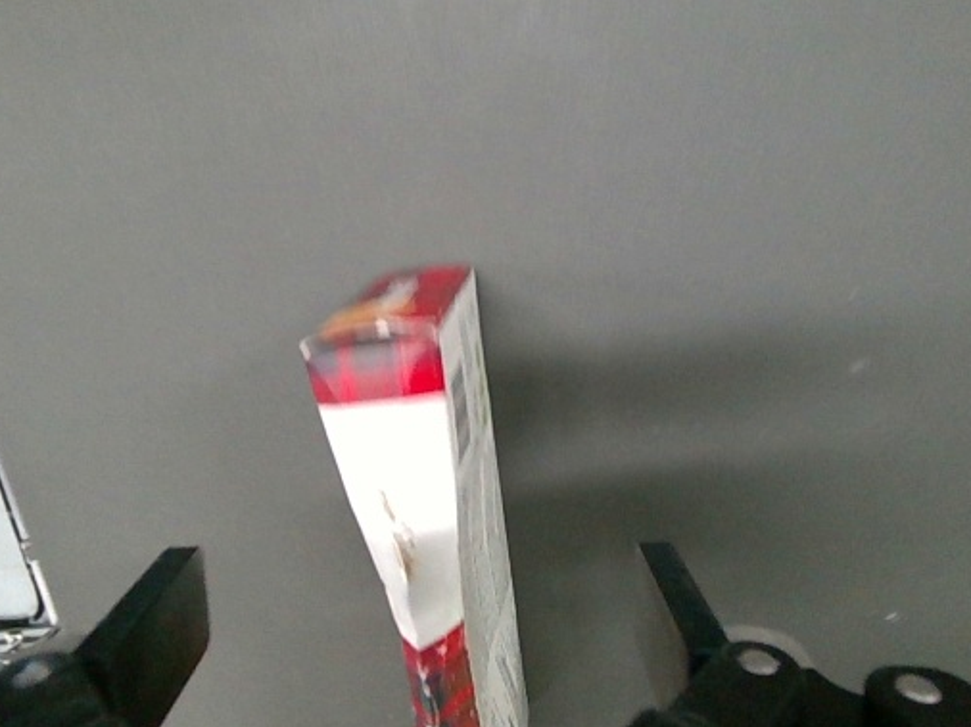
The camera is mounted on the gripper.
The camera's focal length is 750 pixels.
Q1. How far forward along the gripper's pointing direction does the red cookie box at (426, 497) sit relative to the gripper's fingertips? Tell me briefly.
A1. 2.0 inches.

